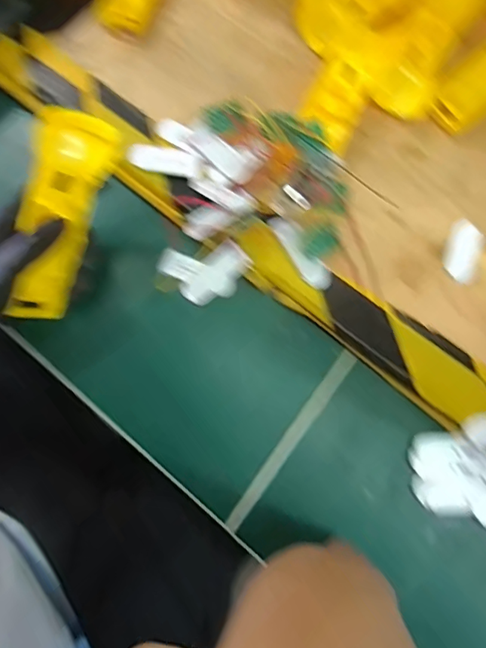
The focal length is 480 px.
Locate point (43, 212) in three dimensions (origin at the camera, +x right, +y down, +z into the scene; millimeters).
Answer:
(-138, -78, 314)

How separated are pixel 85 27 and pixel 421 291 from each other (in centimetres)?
37.9

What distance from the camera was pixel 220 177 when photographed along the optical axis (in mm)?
387

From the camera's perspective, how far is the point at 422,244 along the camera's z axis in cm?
39.8

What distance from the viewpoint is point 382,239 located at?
39.7 centimetres

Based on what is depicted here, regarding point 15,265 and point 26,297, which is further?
point 26,297

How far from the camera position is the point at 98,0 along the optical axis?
39.6 cm

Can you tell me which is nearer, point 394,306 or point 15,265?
point 15,265

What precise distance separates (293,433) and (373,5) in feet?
1.236

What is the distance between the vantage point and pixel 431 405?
15.37 inches

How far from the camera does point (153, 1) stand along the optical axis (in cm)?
40.2

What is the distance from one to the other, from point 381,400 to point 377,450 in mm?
36

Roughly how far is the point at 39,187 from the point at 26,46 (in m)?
0.190

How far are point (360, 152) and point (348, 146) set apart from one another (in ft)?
0.038

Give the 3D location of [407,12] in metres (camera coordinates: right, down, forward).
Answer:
(0.147, -0.276, 0.396)

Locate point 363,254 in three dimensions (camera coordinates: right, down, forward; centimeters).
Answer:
(9.6, -5.9, 39.4)

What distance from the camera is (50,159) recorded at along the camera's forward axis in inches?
11.93

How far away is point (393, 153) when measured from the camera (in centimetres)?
39.8

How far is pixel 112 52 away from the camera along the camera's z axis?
403 millimetres

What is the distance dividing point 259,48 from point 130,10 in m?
0.128
